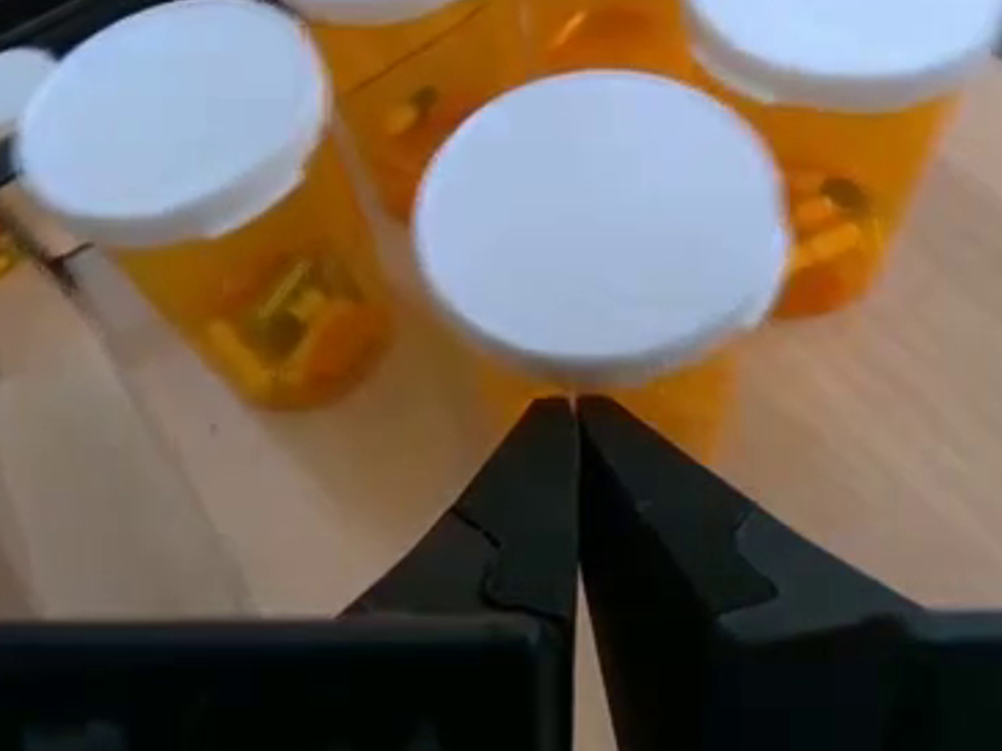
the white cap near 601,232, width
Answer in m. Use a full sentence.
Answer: The width across the white cap near 601,232 works out to 0.05 m.
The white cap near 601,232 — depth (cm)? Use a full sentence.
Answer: The camera is separated from the white cap near 601,232 by 11 cm.
